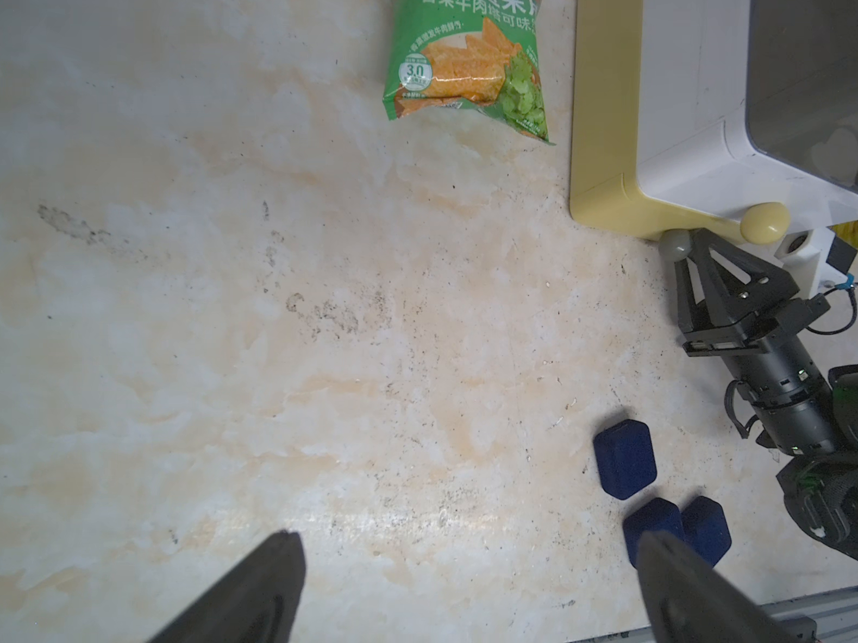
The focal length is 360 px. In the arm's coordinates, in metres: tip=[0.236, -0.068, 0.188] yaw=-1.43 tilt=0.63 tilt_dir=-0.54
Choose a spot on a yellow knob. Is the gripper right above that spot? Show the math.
Yellow knob: pixel (768, 218)
Where the gripper would land: (353, 414)
Error right in the picture ≈ 0.271 m
Error up in the picture ≈ 0.130 m
Picture right, in the arm's axes = (cos(yaw), sin(yaw)) = (cos(-1.43), sin(-1.43)) = (0.140, -0.990)
Picture up, in the arm's axes = (-sin(yaw), cos(yaw)) = (0.990, 0.140)
Move = error right · picture right + error up · picture up = 0.271 · (0.140, -0.990) + 0.130 · (0.990, 0.140) = (0.167, -0.250) m
New position = tip + move = (0.236, -0.068) + (0.167, -0.250) = (0.403, -0.318) m
Length of the move = √(0.167² + (-0.250)²) = 0.301 m
Lined up (within 0.02 m)? 0.301 ≥ 0.02, so no
